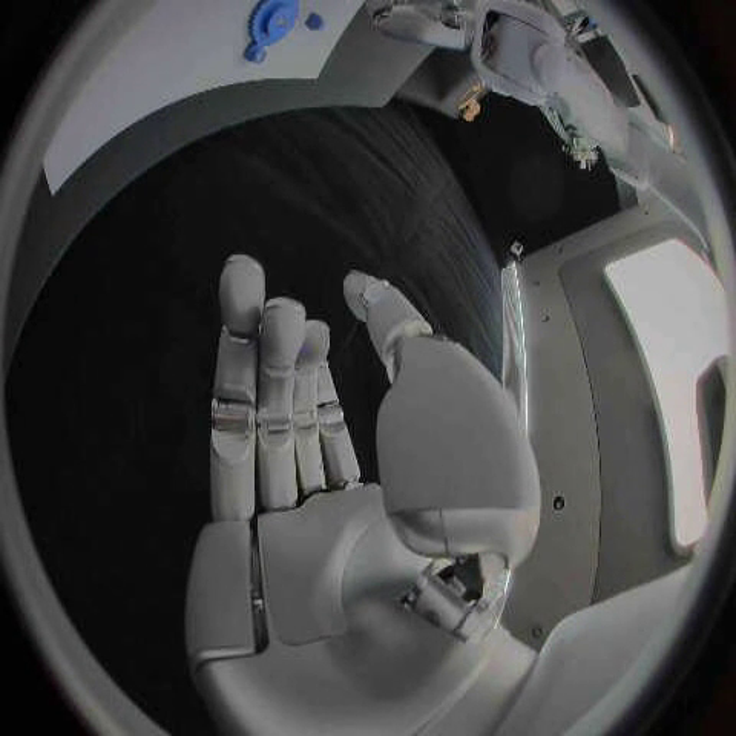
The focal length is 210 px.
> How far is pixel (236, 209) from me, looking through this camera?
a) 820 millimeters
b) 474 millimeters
b
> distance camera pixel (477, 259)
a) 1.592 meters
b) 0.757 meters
a
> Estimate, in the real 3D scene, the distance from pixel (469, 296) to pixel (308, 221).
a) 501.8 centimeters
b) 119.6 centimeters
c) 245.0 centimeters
b
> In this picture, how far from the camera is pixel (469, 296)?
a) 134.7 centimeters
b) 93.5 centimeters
a
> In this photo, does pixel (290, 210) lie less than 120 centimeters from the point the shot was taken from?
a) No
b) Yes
b
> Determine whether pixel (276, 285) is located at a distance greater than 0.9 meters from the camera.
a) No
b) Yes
a
